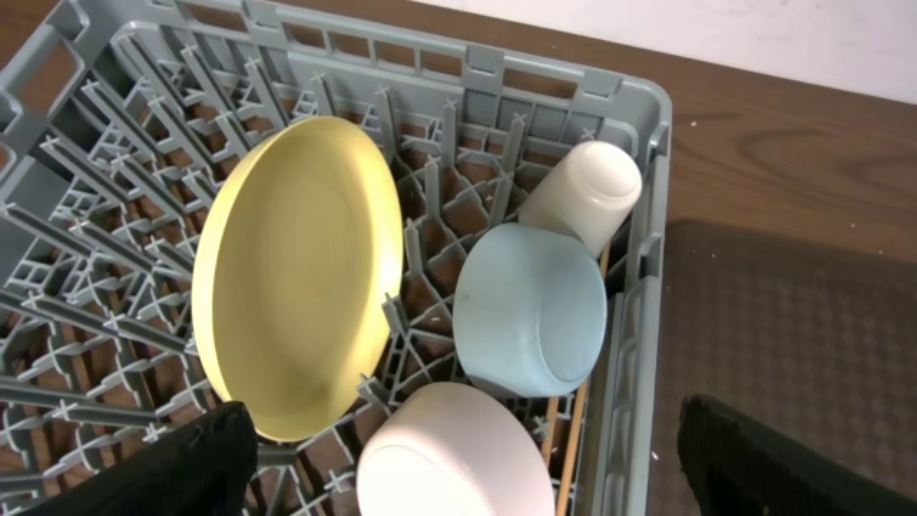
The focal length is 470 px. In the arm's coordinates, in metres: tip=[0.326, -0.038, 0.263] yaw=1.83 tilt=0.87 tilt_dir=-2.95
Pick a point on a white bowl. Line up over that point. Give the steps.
White bowl: pixel (452, 459)
Spot straight below the gripper: (436, 446)
Error right in the image ≈ 0.008 m
Error up in the image ≈ -0.006 m
Image right, in the arm's axes = (cos(yaw), sin(yaw)) = (cos(1.83), sin(1.83)) = (-0.256, 0.967)
Image up, in the arm's axes = (-sin(yaw), cos(yaw)) = (-0.967, -0.256)
Move = error right × image right + error up × image up = 0.008 × (-0.256, 0.967) + (-0.006) × (-0.967, -0.256) = (0.004, 0.009) m
Target = tip + move = (0.326, -0.038) + (0.004, 0.009) = (0.330, -0.029) m
Length of the move = √(0.004² + 0.009²) = 0.010 m
Lined up before the move (within 0.02 m)? 0.010 < 0.02, so yes
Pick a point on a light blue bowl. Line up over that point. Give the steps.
Light blue bowl: pixel (530, 310)
Spot straight below the gripper: (436, 446)
Error right in the image ≈ 0.050 m
Error up in the image ≈ 0.071 m
Image right, in the arm's axes = (cos(yaw), sin(yaw)) = (cos(1.83), sin(1.83)) = (-0.256, 0.967)
Image up, in the arm's axes = (-sin(yaw), cos(yaw)) = (-0.967, -0.256)
Move = error right × image right + error up × image up = 0.050 × (-0.256, 0.967) + 0.071 × (-0.967, -0.256) = (-0.081, 0.030) m
Target = tip + move = (0.326, -0.038) + (-0.081, 0.030) = (0.245, -0.008) m
Length of the move = √((-0.081)² + 0.030²) = 0.086 m
Lined up before the move (within 0.02 m)? 0.086 ≥ 0.02, so no
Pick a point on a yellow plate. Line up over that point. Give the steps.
Yellow plate: pixel (294, 273)
Spot straight below the gripper: (436, 446)
Error right in the image ≈ -0.087 m
Error up in the image ≈ 0.096 m
Image right, in the arm's axes = (cos(yaw), sin(yaw)) = (cos(1.83), sin(1.83)) = (-0.256, 0.967)
Image up, in the arm's axes = (-sin(yaw), cos(yaw)) = (-0.967, -0.256)
Move = error right × image right + error up × image up = -0.087 × (-0.256, 0.967) + 0.096 × (-0.967, -0.256) = (-0.071, -0.109) m
Target = tip + move = (0.326, -0.038) + (-0.071, -0.109) = (0.255, -0.147) m
Length of the move = √((-0.071)² + (-0.109)²) = 0.130 m
Lined up before the move (within 0.02 m)? 0.130 ≥ 0.02, so no
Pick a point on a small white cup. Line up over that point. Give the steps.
Small white cup: pixel (588, 194)
Spot straight below the gripper: (436, 446)
Error right in the image ≈ 0.098 m
Error up in the image ≈ 0.160 m
Image right, in the arm's axes = (cos(yaw), sin(yaw)) = (cos(1.83), sin(1.83)) = (-0.256, 0.967)
Image up, in the arm's axes = (-sin(yaw), cos(yaw)) = (-0.967, -0.256)
Move = error right × image right + error up × image up = 0.098 × (-0.256, 0.967) + 0.160 × (-0.967, -0.256) = (-0.180, 0.054) m
Target = tip + move = (0.326, -0.038) + (-0.180, 0.054) = (0.146, 0.016) m
Length of the move = √((-0.180)² + 0.054²) = 0.188 m
Lined up before the move (within 0.02 m)? 0.188 ≥ 0.02, so no
